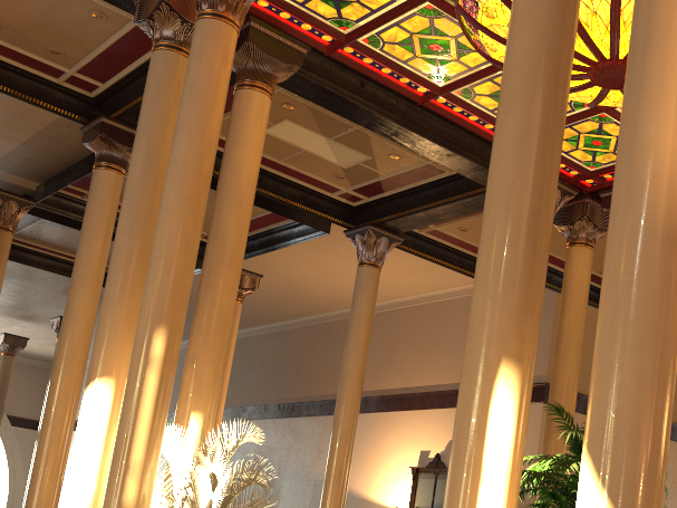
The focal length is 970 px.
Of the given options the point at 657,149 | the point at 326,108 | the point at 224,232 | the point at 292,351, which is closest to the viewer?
the point at 657,149

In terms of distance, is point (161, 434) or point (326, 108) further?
point (326, 108)

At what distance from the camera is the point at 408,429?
1819 cm

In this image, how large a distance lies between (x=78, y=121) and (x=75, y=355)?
2.91 metres

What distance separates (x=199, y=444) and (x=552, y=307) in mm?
8811

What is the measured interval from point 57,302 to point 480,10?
717 inches

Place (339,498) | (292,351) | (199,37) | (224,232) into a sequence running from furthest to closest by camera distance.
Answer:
(292,351) > (339,498) > (224,232) > (199,37)

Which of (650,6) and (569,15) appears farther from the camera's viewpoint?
(569,15)

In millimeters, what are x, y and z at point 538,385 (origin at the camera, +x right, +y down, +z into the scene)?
(3304, 2137, 15703)

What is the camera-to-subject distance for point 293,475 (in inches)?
825

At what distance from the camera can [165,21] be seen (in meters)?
9.23

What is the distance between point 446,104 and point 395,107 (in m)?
0.57

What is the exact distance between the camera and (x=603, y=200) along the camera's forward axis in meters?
11.8

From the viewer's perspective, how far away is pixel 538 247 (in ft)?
15.2

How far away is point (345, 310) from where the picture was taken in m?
21.2

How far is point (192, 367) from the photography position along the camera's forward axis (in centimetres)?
888

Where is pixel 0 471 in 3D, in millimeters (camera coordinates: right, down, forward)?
(-10899, 7173, 32949)

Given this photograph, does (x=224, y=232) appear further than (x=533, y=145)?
Yes

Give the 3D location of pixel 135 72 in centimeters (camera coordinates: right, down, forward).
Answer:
(-225, -197, 1177)

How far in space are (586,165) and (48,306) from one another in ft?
56.2

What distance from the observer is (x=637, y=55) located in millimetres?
4241

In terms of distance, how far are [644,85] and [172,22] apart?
5.90 metres

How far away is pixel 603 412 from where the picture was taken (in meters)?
3.74
